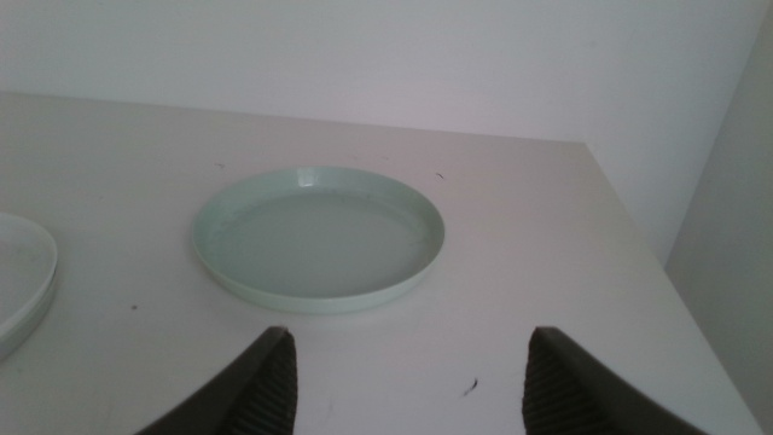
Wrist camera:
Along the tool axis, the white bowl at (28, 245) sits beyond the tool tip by 25.1 cm.
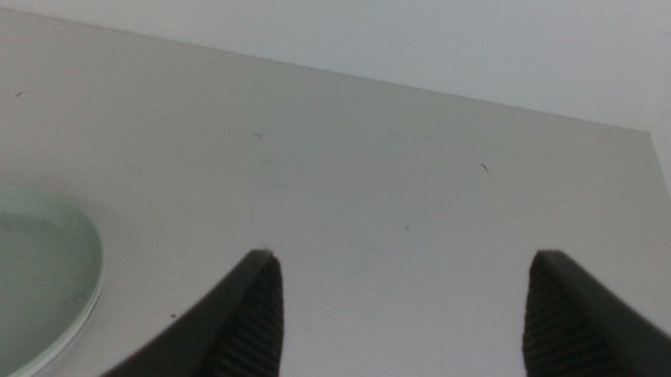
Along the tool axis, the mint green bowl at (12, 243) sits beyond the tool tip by 28.8 cm.
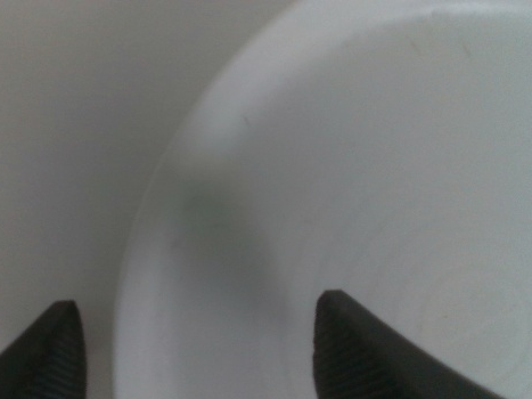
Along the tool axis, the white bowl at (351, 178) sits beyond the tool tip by 2.7 cm.
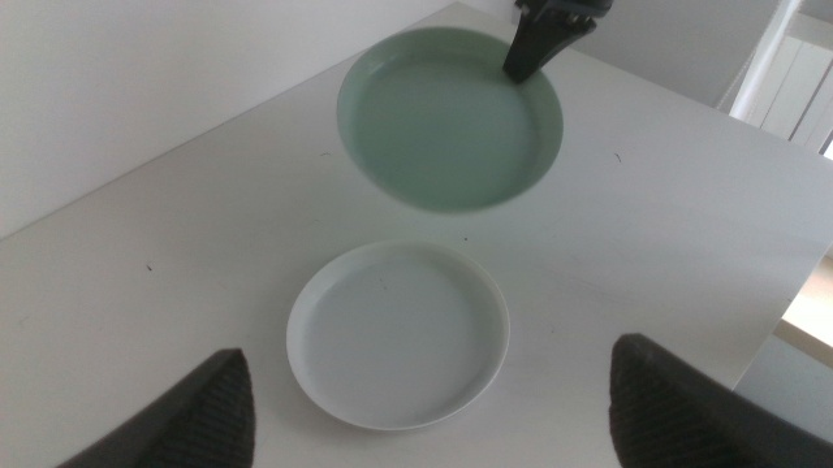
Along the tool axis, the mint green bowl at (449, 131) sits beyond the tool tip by 36.9 cm.
